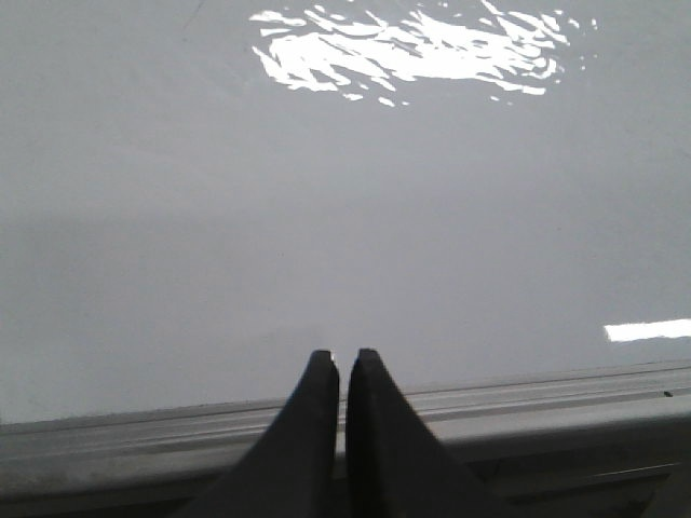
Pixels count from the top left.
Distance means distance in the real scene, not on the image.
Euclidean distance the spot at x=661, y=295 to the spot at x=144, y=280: 7.2in.
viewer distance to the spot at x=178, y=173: 7.0in.
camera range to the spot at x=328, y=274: 7.2in.
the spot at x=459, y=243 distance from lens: 7.5in.
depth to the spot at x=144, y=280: 6.8in.
